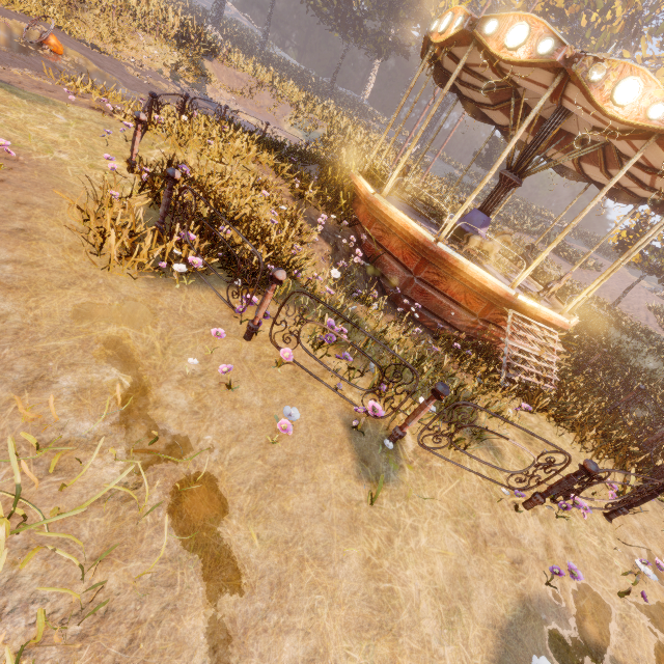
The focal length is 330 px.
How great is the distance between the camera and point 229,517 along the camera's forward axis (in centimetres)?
238

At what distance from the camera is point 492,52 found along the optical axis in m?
6.09

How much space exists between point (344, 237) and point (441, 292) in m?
2.76

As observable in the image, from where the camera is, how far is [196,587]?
2.00 m

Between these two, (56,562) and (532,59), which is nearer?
(56,562)

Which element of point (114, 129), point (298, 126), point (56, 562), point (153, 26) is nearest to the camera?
point (56, 562)

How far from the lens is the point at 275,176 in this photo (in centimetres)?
798

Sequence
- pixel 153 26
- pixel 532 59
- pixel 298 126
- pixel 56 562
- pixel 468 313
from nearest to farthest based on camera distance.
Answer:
pixel 56 562
pixel 532 59
pixel 468 313
pixel 153 26
pixel 298 126

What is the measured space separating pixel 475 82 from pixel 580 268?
24.1 metres

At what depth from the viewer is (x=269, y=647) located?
6.45ft

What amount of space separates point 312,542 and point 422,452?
5.98 feet

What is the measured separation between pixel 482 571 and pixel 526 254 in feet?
36.0

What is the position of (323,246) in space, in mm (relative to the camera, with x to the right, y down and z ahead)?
(-208, -2018, 7828)

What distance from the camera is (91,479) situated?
2121mm

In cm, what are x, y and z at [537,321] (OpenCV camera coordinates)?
(499, -26, 805)

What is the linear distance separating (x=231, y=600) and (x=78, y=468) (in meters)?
1.27

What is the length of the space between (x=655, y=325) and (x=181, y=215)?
1117 inches

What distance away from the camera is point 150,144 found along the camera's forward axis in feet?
21.0

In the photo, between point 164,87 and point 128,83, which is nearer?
point 128,83

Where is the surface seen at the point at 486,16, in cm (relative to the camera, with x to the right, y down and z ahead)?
(281, -577, 606)

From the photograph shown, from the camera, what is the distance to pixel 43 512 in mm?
1888

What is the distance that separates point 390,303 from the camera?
8180 millimetres

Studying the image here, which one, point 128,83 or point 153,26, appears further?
point 153,26
